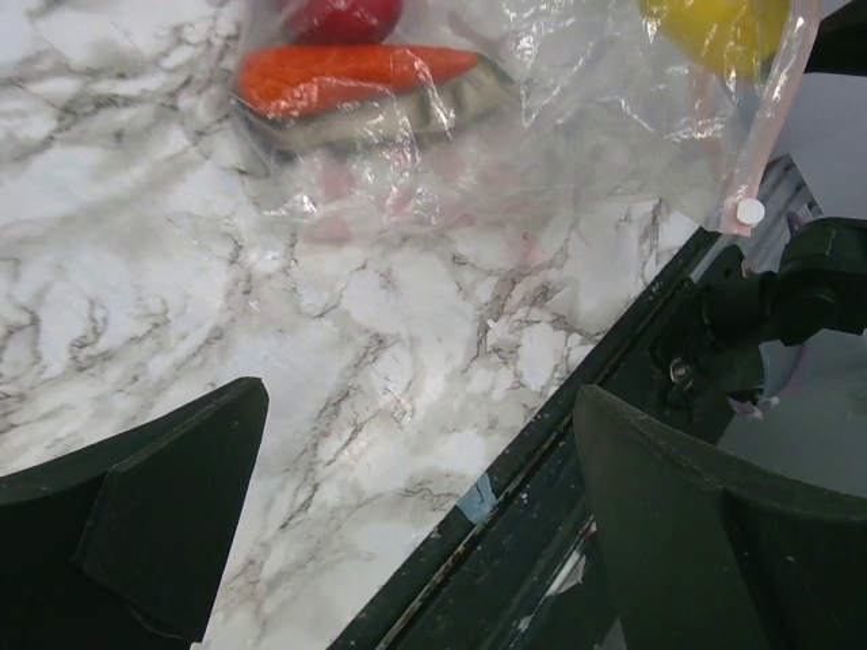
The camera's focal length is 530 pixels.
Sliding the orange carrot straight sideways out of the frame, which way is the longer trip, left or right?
right
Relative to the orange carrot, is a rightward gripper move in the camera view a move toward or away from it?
away from
